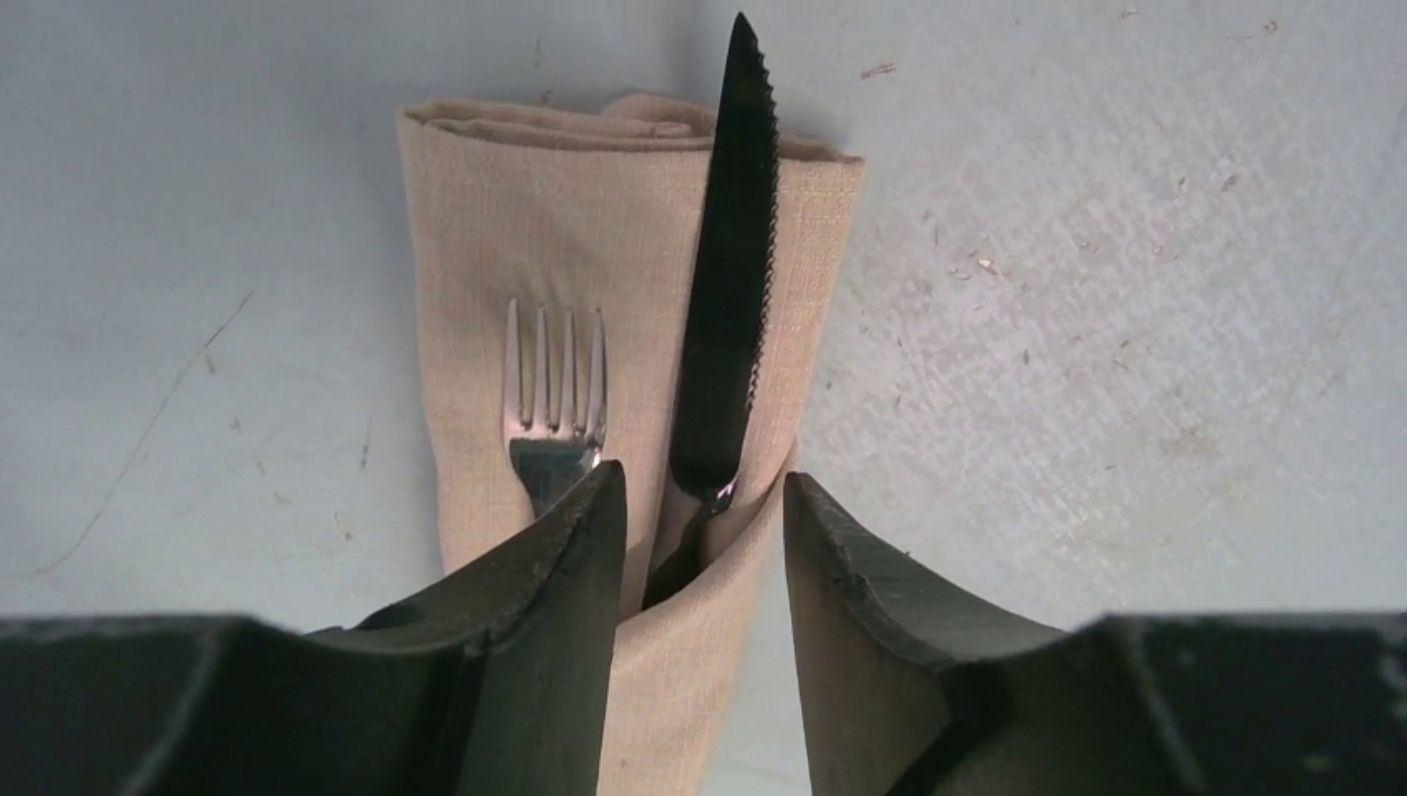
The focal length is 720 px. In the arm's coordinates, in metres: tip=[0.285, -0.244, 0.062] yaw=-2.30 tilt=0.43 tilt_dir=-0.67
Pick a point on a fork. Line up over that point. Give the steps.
Fork: pixel (555, 446)
Where the gripper would land: (703, 417)
Error right in the picture: about -0.038 m
Error up in the picture: about -0.010 m
Picture right, in the arm's axes = (cos(yaw), sin(yaw)) = (cos(-2.30), sin(-2.30)) = (-0.666, -0.746)
Picture up, in the arm's axes = (-sin(yaw), cos(yaw)) = (0.746, -0.666)
Move = error right * picture right + error up * picture up = -0.038 * (-0.666, -0.746) + (-0.010) * (0.746, -0.666) = (0.018, 0.035) m
Target = tip + move = (0.285, -0.244) + (0.018, 0.035) = (0.303, -0.209) m
Distance to move = sqrt(0.018^2 + 0.035^2) = 0.039 m
Lined up to begin with (within 0.02 m)? 0.039 >= 0.02, so no
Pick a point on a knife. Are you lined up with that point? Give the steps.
Knife: pixel (725, 322)
Where the gripper would land: (703, 417)
Error right in the picture: about 0.006 m
Error up in the picture: about 0.025 m
Picture right, in the arm's axes = (cos(yaw), sin(yaw)) = (cos(-2.30), sin(-2.30)) = (-0.666, -0.746)
Picture up, in the arm's axes = (-sin(yaw), cos(yaw)) = (0.746, -0.666)
Move = error right * picture right + error up * picture up = 0.006 * (-0.666, -0.746) + 0.025 * (0.746, -0.666) = (0.015, -0.021) m
Target = tip + move = (0.285, -0.244) + (0.015, -0.021) = (0.300, -0.265) m
Distance to move = sqrt(0.015^2 + (-0.021)^2) = 0.026 m
Lined up (within 0.02 m)? 0.026 >= 0.02, so no
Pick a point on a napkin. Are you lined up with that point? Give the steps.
Napkin: pixel (555, 194)
Where the gripper would land: (703, 417)
Error right in the picture: about -0.029 m
Error up in the picture: about 0.056 m
Picture right, in the arm's axes = (cos(yaw), sin(yaw)) = (cos(-2.30), sin(-2.30)) = (-0.666, -0.746)
Picture up, in the arm's axes = (-sin(yaw), cos(yaw)) = (0.746, -0.666)
Move = error right * picture right + error up * picture up = -0.029 * (-0.666, -0.746) + 0.056 * (0.746, -0.666) = (0.061, -0.016) m
Target = tip + move = (0.285, -0.244) + (0.061, -0.016) = (0.346, -0.260) m
Distance to move = sqrt(0.061^2 + (-0.016)^2) = 0.063 m
Lined up (within 0.02 m)? 0.063 >= 0.02, so no
